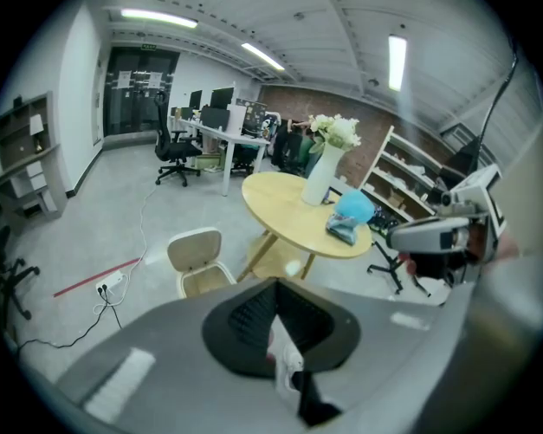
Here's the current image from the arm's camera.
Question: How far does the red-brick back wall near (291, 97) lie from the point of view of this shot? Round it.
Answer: About 328 cm.

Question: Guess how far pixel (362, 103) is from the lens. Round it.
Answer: About 221 cm.

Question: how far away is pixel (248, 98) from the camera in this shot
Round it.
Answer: About 382 cm.

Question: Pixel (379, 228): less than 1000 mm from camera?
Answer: Nope.

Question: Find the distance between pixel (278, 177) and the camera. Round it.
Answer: About 68 cm.

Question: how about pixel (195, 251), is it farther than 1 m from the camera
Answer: Nope.

